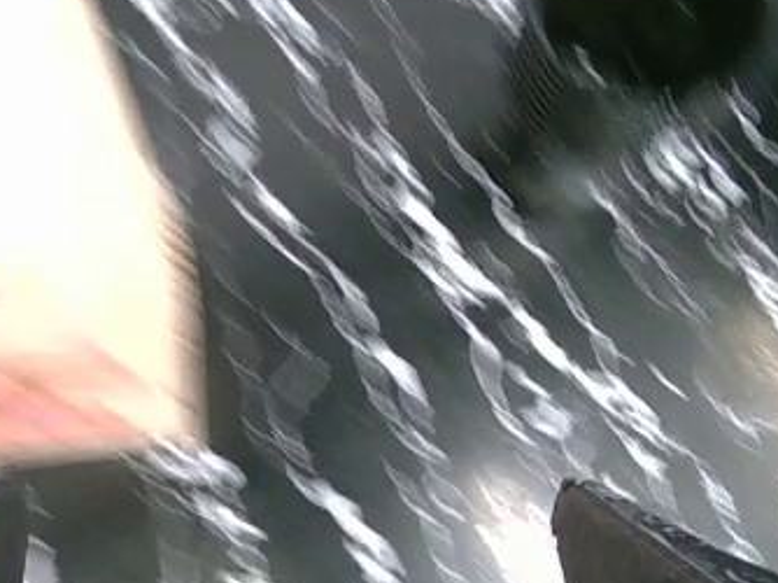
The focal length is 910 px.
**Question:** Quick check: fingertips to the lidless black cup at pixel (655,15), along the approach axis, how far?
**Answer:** 285 millimetres

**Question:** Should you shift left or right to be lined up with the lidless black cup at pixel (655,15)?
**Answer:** right

